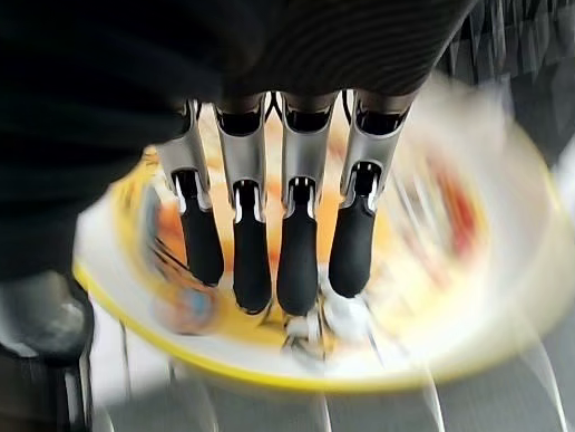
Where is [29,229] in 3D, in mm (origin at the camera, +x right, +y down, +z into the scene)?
(-44, 2, 58)

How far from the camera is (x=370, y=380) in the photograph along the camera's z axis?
0.469ft

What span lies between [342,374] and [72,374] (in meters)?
0.113

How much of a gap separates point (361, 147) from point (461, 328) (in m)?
0.115

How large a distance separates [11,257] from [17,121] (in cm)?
5.5

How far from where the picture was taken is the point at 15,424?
0.118 metres

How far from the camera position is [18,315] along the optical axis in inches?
4.25

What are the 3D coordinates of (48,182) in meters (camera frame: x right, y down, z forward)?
(-0.038, -0.005, 0.055)

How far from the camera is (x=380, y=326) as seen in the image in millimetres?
163

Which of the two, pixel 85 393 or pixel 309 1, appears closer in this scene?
pixel 309 1

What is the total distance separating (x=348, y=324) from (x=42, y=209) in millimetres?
132

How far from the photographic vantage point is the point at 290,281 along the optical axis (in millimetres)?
121

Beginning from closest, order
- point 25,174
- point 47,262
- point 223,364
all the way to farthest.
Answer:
point 25,174 < point 47,262 < point 223,364

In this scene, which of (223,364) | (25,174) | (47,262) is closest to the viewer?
(25,174)

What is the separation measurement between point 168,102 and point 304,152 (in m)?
0.068

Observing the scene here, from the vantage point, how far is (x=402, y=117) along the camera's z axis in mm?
109

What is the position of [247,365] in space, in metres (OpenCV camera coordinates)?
(-0.016, 0.060, 0.137)

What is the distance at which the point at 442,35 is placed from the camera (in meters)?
0.068

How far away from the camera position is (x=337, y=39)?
0.064 meters

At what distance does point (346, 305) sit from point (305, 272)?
0.176ft

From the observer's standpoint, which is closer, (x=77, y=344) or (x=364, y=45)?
(x=364, y=45)

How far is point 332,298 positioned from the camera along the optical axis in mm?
166
